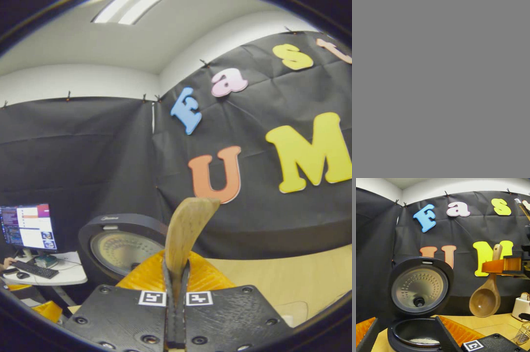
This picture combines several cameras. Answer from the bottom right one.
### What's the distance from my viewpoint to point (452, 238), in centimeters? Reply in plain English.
Around 90.4 centimeters.

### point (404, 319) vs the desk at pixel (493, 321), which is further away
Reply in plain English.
The desk at pixel (493, 321) is the more distant one.

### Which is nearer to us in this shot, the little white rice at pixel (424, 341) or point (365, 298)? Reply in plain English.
The little white rice at pixel (424, 341) sits closer.

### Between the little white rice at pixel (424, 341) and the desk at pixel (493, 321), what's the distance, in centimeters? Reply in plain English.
It's about 51.9 centimeters.

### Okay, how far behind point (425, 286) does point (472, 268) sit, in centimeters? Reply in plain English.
Point (472, 268) is farther by 46.5 centimeters.

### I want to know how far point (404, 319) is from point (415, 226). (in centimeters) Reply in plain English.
96.2 centimeters or so.

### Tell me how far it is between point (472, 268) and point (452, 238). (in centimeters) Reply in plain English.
~31.7 centimeters

